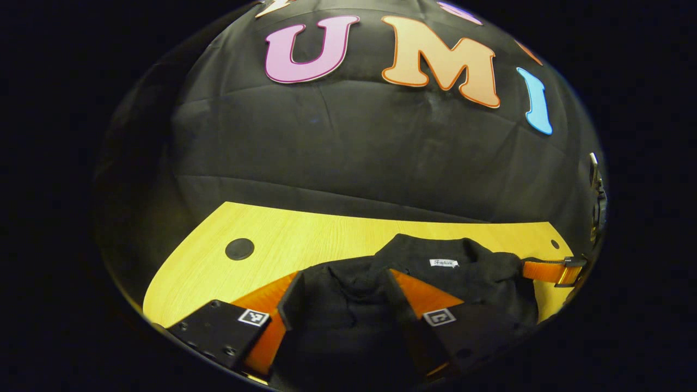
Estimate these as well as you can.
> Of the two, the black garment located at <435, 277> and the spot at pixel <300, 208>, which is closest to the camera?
the black garment located at <435, 277>
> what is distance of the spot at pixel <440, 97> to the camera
around 29.7 cm
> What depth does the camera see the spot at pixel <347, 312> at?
around 15.1 cm
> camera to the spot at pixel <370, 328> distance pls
around 12.9 cm
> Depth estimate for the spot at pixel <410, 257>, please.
around 23.0 cm
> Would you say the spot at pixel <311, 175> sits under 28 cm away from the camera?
no
